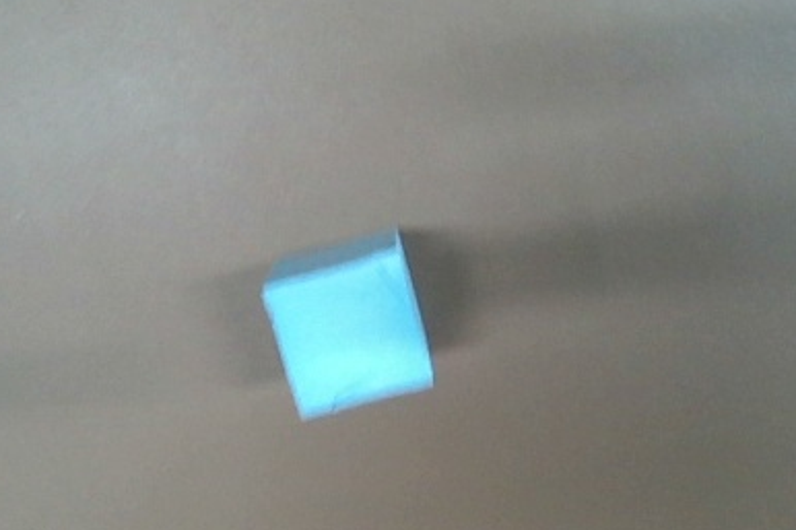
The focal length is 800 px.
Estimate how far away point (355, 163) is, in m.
0.37
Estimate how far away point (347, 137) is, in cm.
37.1
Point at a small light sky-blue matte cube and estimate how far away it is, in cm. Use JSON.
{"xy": [341, 304], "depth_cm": 32.8}
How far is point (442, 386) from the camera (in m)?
0.40
